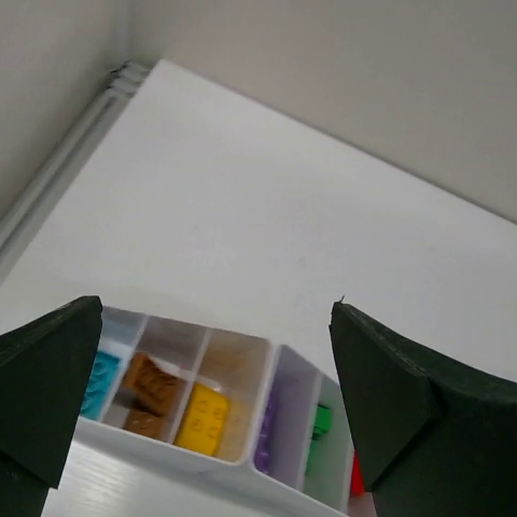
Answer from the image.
**Question:** How far does the arm still need to advance before the fingertips are even with the white divided plastic tray at pixel (241, 366)?
**Answer:** about 0.081 m

**Question:** Is the white divided plastic tray at pixel (241, 366) left or right of the robot hand?
**Answer:** right

